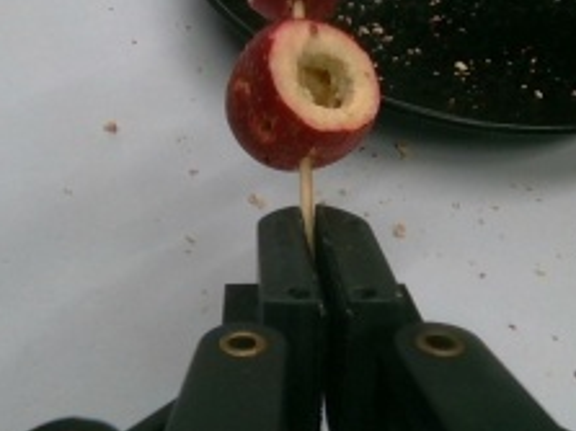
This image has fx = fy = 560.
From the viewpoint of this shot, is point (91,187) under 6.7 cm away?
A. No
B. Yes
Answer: A
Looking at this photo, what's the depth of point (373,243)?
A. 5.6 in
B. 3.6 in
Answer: B
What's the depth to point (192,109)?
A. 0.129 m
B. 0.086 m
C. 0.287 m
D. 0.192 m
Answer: D
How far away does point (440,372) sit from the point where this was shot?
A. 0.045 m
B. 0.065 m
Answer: B
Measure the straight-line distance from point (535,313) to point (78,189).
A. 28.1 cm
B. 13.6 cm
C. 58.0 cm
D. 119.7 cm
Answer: B
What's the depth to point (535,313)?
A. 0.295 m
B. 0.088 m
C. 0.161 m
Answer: C
